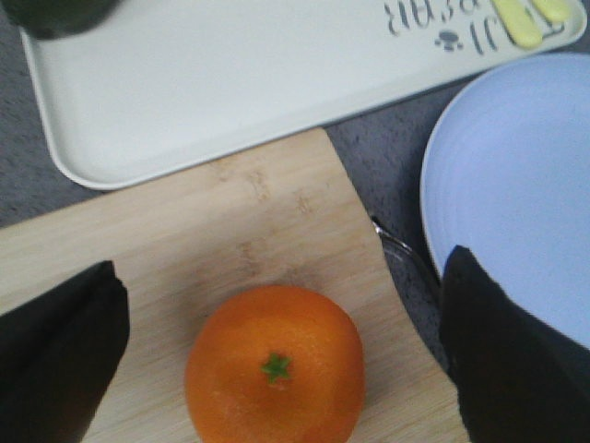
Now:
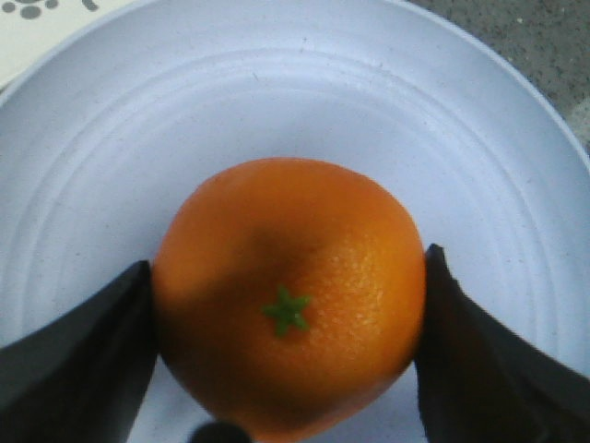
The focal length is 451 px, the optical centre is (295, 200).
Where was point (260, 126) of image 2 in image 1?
[574, 135]
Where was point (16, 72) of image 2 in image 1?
[443, 72]
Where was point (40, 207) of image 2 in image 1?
[460, 144]
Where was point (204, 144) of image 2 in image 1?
[541, 136]
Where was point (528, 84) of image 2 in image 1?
out of view
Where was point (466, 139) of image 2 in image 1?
out of view
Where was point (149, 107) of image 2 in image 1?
[517, 108]
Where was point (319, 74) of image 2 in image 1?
out of view
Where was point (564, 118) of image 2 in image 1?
out of view
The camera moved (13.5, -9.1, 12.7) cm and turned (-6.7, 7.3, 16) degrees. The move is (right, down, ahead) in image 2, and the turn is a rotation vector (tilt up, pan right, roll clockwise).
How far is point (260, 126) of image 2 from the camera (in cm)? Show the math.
In image 1: (574, 135)
Lens distortion: small
With the camera's turn undone = (574, 135) rotated by (6.7, -7.3, -16) degrees = (474, 22)
Parallax in x = 474 - 260 = 214 px
Pixels from centre = 474 - 295 = 179 px
Depth = (focal length × move right - pixels from centre × move ahead) / parallax = (451 × 13.5 - 179 × 12.7) / 214 = (6088.5 - 2273.3) / 214 = 3815.2 / 214 = 17.8 cm
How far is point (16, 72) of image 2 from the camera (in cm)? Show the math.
In image 1: (443, 72)
Lens distortion: small
With the camera's turn undone = (443, 72) rotated by (6.7, -7.3, -16) degrees = (339, -11)
Parallax in x = 339 - 16 = 323 px
Pixels from centre = 339 - 295 = 44 px
Depth = (focal length × move right - pixels from centre × move ahead) / parallax = (451 × 13.5 - 44 × 12.7) / 323 = (6088.5 - 558.8) / 323 = 5529.7 / 323 = 17.1 cm
